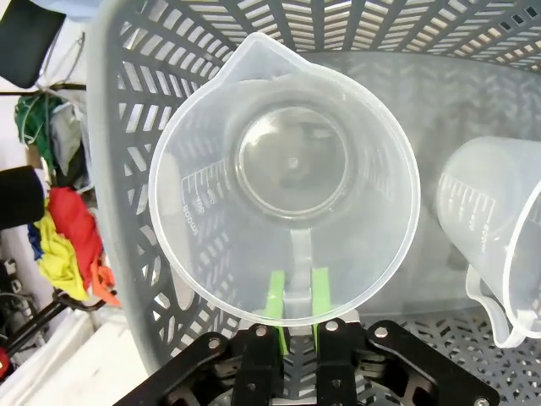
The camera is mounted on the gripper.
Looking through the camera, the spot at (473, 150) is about 0.16 m away.
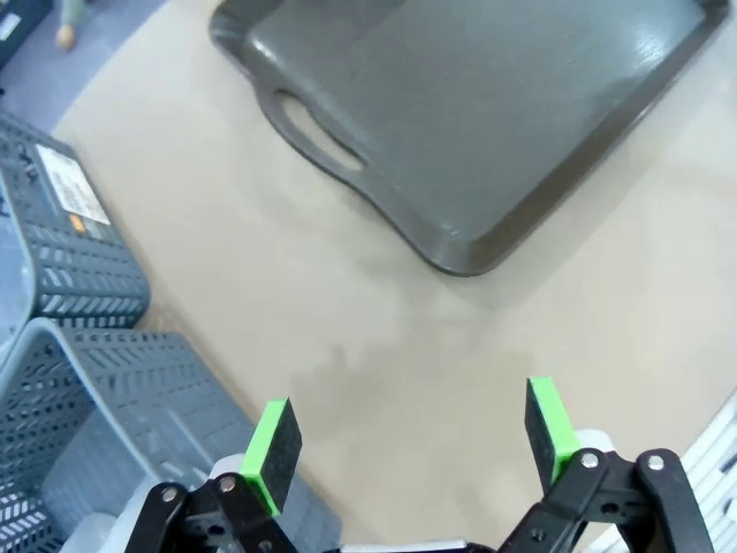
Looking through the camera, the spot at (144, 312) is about 0.29 m away.
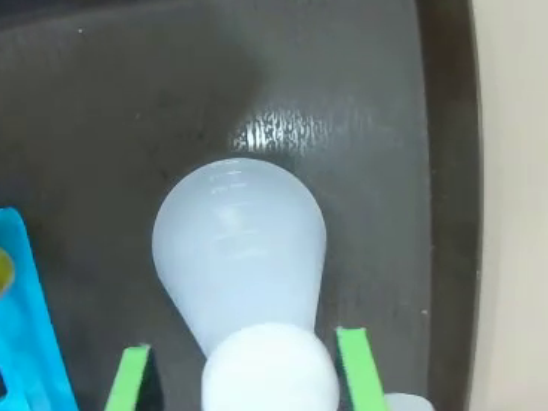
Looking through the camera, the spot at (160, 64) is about 0.24 m away.
